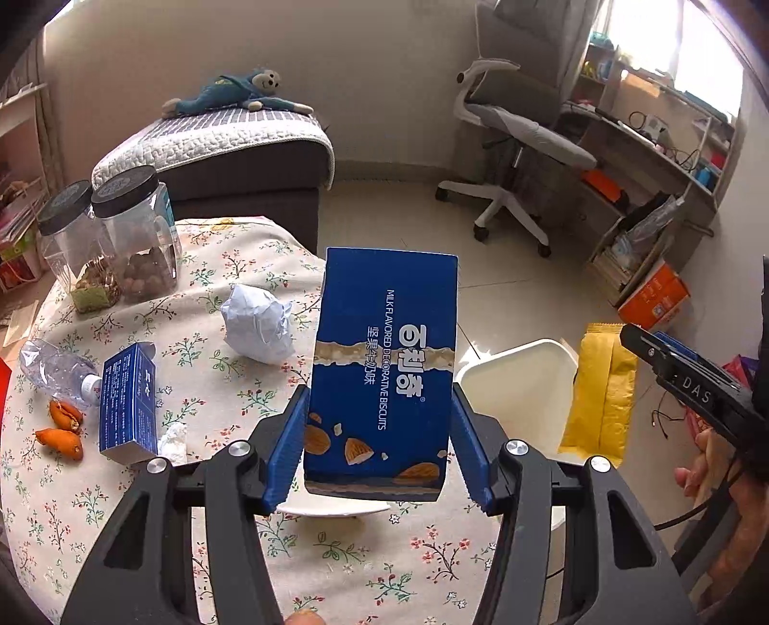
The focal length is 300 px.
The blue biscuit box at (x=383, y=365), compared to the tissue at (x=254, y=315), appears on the right side in the image.
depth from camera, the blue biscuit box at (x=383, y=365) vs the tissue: closer
